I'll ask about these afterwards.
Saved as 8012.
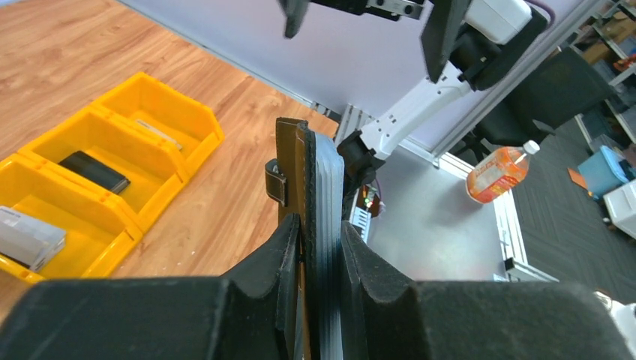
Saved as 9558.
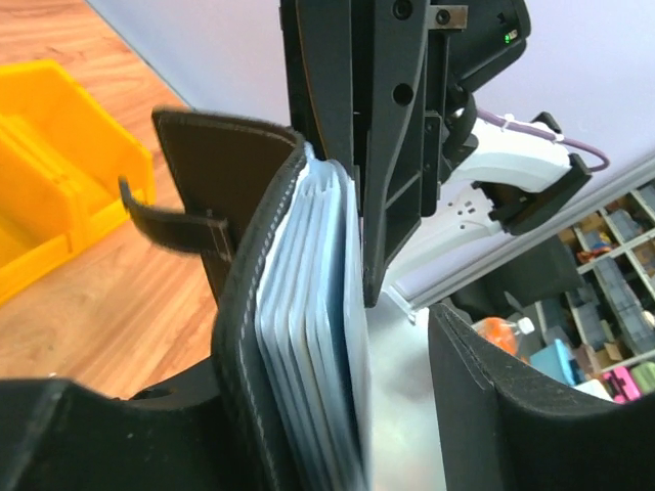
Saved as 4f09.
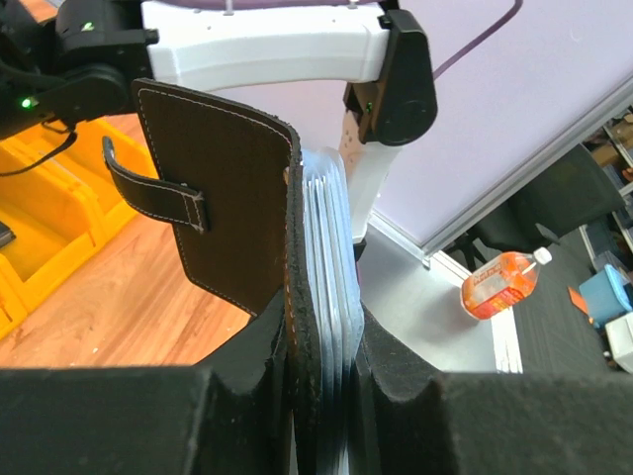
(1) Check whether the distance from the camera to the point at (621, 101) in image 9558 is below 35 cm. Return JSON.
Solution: {"answer": false}
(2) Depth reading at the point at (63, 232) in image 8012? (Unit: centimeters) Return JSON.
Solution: {"answer_cm": 42.7}
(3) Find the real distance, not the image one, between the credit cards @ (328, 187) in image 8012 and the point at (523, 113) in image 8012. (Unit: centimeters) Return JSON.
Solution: {"answer_cm": 261.4}
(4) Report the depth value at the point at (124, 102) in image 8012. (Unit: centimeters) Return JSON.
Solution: {"answer_cm": 56.1}
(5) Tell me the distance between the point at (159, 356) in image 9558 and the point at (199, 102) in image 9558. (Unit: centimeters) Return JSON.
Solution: {"answer_cm": 54.7}
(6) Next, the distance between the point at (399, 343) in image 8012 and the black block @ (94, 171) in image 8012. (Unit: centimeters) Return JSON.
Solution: {"answer_cm": 58.0}
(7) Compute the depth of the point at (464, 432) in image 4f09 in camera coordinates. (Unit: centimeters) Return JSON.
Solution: {"answer_cm": 3.3}
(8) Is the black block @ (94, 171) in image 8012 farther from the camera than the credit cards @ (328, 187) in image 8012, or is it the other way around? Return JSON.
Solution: {"answer": "black block"}
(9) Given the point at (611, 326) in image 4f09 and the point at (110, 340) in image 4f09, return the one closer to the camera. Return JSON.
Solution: {"answer": "point at (110, 340) in image 4f09"}
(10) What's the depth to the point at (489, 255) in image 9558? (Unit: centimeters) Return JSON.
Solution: {"answer_cm": 88.1}
